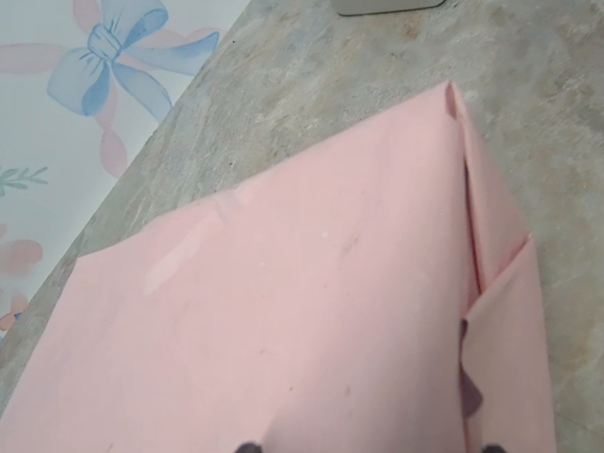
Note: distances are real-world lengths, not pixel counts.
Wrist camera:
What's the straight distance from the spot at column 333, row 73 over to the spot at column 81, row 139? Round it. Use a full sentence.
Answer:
Taking depth into account, the spot at column 333, row 73 and the spot at column 81, row 139 are 31 centimeters apart.
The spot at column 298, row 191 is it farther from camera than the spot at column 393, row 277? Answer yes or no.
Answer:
Yes
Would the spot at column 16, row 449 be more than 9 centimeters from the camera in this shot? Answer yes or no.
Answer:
Yes
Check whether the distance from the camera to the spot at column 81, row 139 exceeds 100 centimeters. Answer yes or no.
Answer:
No
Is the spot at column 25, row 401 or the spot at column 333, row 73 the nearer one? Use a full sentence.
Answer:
Of the spot at column 25, row 401 and the spot at column 333, row 73, the lower depth value goes to the spot at column 25, row 401.
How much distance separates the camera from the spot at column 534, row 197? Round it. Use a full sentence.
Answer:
The z-distance from the camera to the spot at column 534, row 197 is 17 centimeters.
